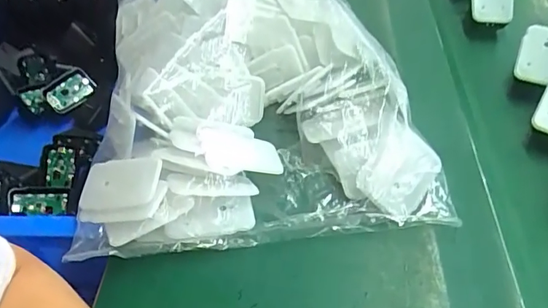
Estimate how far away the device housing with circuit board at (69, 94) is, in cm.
66.7
